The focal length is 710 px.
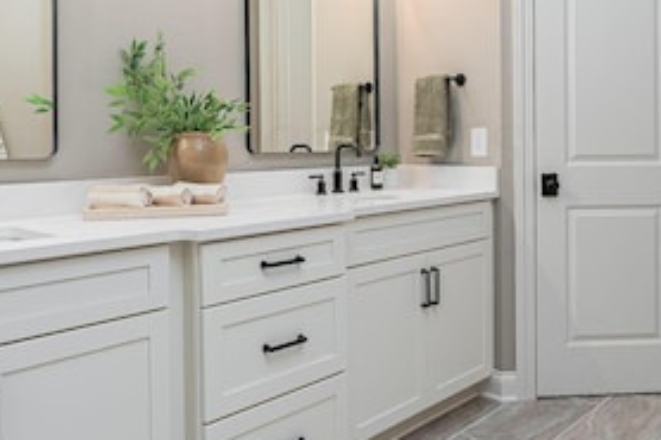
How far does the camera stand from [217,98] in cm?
249

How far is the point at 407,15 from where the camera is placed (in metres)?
3.15

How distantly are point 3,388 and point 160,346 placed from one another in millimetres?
366

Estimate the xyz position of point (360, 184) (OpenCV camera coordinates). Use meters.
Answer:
(0.13, -0.16, 3.05)

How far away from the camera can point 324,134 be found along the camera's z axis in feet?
9.55

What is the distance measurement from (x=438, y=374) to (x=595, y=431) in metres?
0.60

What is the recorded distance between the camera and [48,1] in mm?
2049

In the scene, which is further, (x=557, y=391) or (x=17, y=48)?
(x=557, y=391)

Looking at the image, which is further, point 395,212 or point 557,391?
point 557,391

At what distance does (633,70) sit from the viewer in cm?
278

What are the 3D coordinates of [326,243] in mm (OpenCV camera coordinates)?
(-6, 63, 2125)

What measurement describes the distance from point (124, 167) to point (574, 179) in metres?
1.74

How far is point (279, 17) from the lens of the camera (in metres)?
2.68

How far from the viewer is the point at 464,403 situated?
9.60 feet

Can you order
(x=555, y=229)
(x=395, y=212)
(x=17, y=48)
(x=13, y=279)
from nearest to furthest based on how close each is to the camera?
1. (x=13, y=279)
2. (x=17, y=48)
3. (x=395, y=212)
4. (x=555, y=229)

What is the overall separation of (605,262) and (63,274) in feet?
7.02

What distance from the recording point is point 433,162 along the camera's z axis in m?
3.09

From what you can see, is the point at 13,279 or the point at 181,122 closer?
the point at 13,279

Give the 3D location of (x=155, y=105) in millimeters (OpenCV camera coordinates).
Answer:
(-543, -364, 2231)

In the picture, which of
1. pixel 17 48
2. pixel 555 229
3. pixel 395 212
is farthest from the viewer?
pixel 555 229

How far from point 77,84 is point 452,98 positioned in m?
1.55

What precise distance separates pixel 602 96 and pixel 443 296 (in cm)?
105

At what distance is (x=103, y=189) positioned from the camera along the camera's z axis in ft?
7.00
